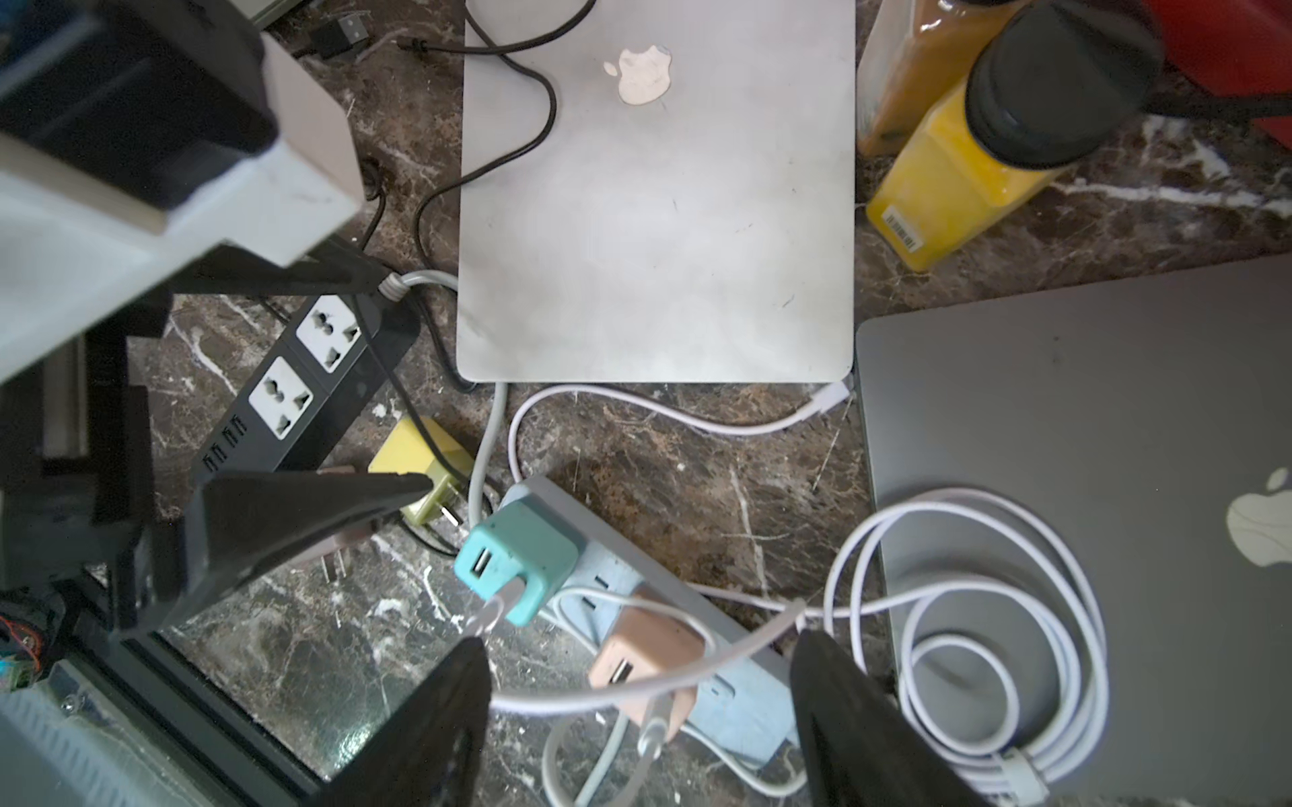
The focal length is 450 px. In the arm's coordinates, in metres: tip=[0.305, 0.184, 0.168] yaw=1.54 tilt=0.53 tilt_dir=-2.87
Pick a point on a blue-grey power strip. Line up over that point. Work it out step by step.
Blue-grey power strip: at (741, 700)
Where the gripper would land: (695, 514)
Error right in the image: about 0.023 m
Error up in the image: about -0.077 m
Image right, in the arm's axes = (cos(yaw), sin(yaw)) = (cos(1.54), sin(1.54)) = (0.031, 1.000)
Image up, in the arm's axes = (-sin(yaw), cos(yaw)) = (-1.000, 0.031)
Move = error right * image right + error up * image up = 0.023 * (0.031, 1.000) + (-0.077) * (-1.000, 0.031) = (0.078, 0.021) m
New position = tip + move = (0.305, 0.184) + (0.078, 0.021) = (0.383, 0.205) m
Distance to move = sqrt(0.078^2 + 0.021^2) = 0.081 m
Lined up to begin with (within 0.02 m)? 0.081 >= 0.02, so no
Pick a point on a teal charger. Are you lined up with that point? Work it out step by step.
Teal charger: at (516, 558)
Where the gripper would land: (695, 514)
Error right in the image: about -0.067 m
Error up in the image: about -0.005 m
Image right, in the arm's axes = (cos(yaw), sin(yaw)) = (cos(1.54), sin(1.54)) = (0.031, 1.000)
Image up, in the arm's axes = (-sin(yaw), cos(yaw)) = (-1.000, 0.031)
Move = error right * image right + error up * image up = -0.067 * (0.031, 1.000) + (-0.005) * (-1.000, 0.031) = (0.003, -0.067) m
New position = tip + move = (0.305, 0.184) + (0.003, -0.067) = (0.308, 0.117) m
Distance to move = sqrt(0.003^2 + (-0.067)^2) = 0.067 m
Lined up (within 0.02 m)? 0.067 >= 0.02, so no
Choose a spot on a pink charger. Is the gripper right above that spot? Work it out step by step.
Pink charger: at (650, 663)
Where the gripper would land: (695, 514)
Error right in the image: about -0.013 m
Error up in the image: about -0.040 m
Image right, in the arm's axes = (cos(yaw), sin(yaw)) = (cos(1.54), sin(1.54)) = (0.031, 1.000)
Image up, in the arm's axes = (-sin(yaw), cos(yaw)) = (-1.000, 0.031)
Move = error right * image right + error up * image up = -0.013 * (0.031, 1.000) + (-0.040) * (-1.000, 0.031) = (0.040, -0.014) m
New position = tip + move = (0.305, 0.184) + (0.040, -0.014) = (0.345, 0.170) m
Distance to move = sqrt(0.040^2 + (-0.014)^2) = 0.042 m
Lined up (within 0.02 m)? 0.042 >= 0.02, so no
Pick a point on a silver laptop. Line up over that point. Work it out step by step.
Silver laptop: at (659, 208)
Where the gripper would land: (695, 514)
Error right in the image: about -0.018 m
Error up in the image: about 0.152 m
Image right, in the arm's axes = (cos(yaw), sin(yaw)) = (cos(1.54), sin(1.54)) = (0.031, 1.000)
Image up, in the arm's axes = (-sin(yaw), cos(yaw)) = (-1.000, 0.031)
Move = error right * image right + error up * image up = -0.018 * (0.031, 1.000) + 0.152 * (-1.000, 0.031) = (-0.153, -0.013) m
New position = tip + move = (0.305, 0.184) + (-0.153, -0.013) = (0.152, 0.171) m
Distance to move = sqrt((-0.153)^2 + (-0.013)^2) = 0.154 m
Lined up to begin with (within 0.02 m)? 0.154 >= 0.02, so no
